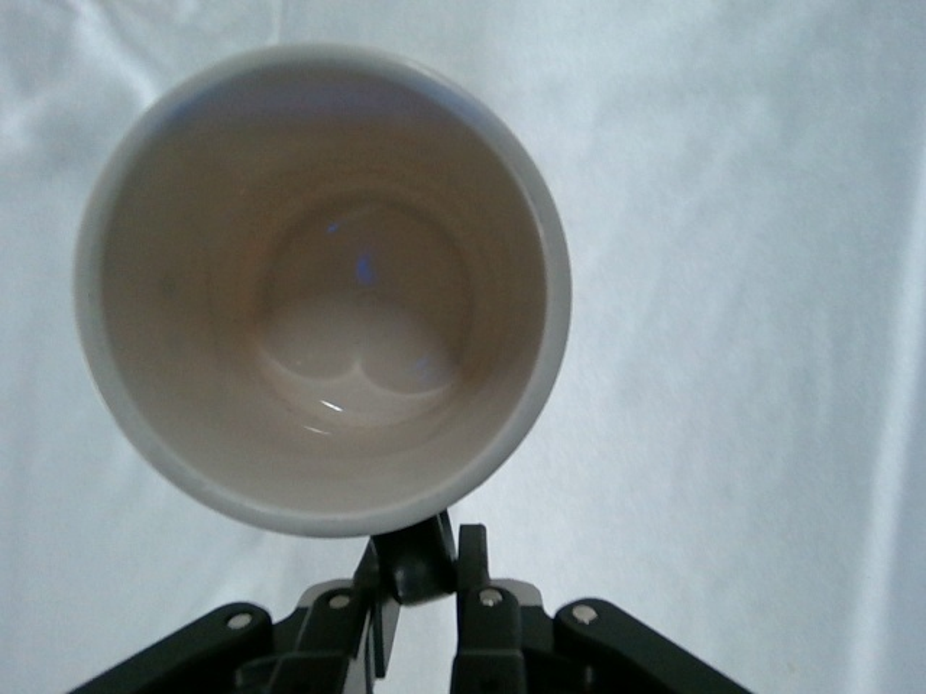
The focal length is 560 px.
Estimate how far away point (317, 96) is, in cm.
13.0
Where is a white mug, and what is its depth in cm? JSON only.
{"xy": [323, 266], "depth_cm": 19.6}
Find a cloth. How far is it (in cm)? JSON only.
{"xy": [715, 477], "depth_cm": 26.5}
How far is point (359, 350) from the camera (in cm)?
19.9
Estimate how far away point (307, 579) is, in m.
0.262
